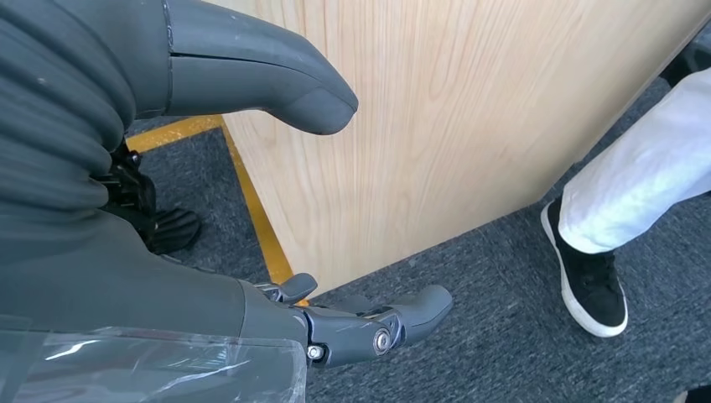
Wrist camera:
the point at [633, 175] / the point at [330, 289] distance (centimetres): 58
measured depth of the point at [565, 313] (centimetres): 77
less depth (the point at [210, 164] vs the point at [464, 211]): point at [464, 211]
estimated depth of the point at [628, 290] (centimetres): 79
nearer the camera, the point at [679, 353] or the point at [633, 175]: point at [633, 175]
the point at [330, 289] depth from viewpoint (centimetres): 79
